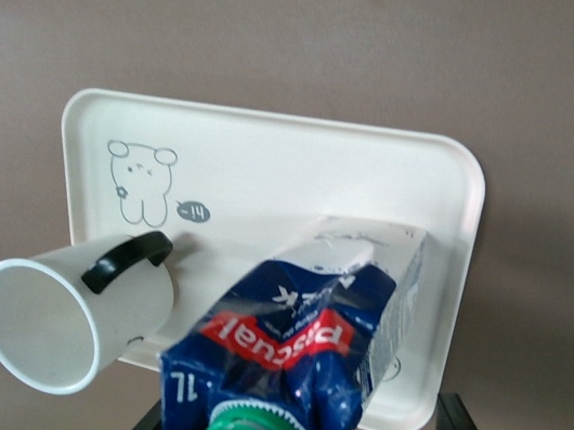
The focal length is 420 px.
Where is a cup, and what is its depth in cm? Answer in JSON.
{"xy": [102, 314], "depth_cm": 26.1}
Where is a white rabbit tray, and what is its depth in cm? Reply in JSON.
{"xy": [237, 178], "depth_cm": 29.7}
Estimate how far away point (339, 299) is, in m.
0.14
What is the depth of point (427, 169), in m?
0.26
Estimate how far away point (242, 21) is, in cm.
26.9
